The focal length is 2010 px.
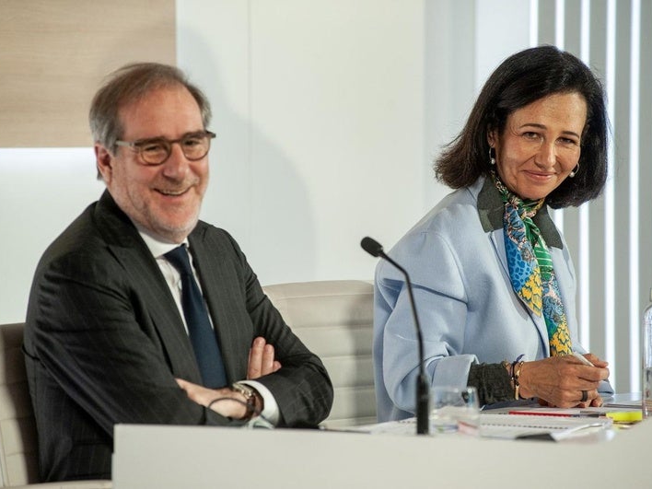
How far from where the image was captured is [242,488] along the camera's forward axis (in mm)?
3055

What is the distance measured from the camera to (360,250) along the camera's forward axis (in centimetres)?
864

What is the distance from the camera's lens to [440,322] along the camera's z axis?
517 cm

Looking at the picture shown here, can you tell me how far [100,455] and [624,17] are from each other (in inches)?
201

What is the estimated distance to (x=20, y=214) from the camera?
24.2 feet

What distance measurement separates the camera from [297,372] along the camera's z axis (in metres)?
4.93

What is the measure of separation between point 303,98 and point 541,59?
2.86 metres

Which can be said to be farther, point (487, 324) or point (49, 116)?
point (49, 116)

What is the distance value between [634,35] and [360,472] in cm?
612

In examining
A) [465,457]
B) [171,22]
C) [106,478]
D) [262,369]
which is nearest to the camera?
[465,457]

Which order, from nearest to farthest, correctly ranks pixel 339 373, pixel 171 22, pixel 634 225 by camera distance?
1. pixel 339 373
2. pixel 171 22
3. pixel 634 225

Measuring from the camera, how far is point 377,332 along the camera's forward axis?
218 inches

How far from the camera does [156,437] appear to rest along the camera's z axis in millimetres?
3113

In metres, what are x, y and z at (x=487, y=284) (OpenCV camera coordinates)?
(0.42, 0.10, 5.27)

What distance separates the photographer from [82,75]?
7.34 m

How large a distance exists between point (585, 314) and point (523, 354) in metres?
3.78

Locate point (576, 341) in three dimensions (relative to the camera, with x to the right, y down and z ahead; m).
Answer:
(0.73, 0.28, 5.92)

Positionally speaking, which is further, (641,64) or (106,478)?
(641,64)

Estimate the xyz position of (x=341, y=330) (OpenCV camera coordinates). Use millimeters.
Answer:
(47, 263, 6191)

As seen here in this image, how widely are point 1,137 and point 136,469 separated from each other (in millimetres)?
4189

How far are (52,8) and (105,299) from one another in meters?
3.16

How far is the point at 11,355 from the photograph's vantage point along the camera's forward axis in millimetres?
4535

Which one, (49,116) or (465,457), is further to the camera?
(49,116)
